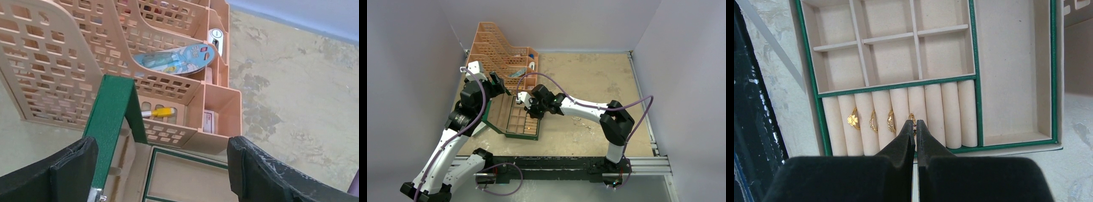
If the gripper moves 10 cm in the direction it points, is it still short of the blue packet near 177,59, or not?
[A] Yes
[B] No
A
